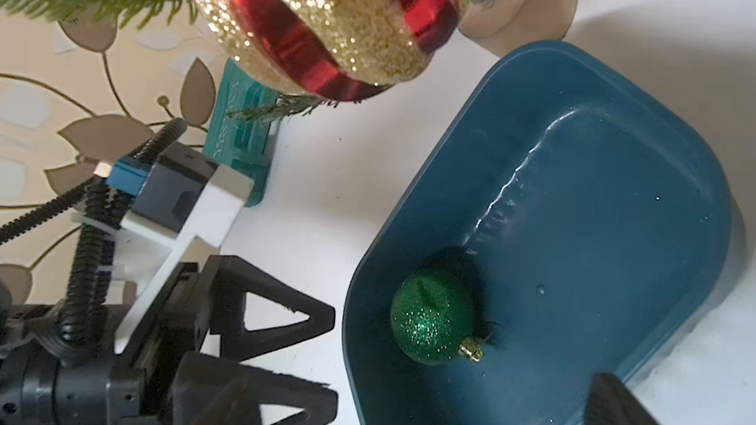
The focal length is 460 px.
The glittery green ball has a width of 2.1 inches.
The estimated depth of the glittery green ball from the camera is 12.0 inches.
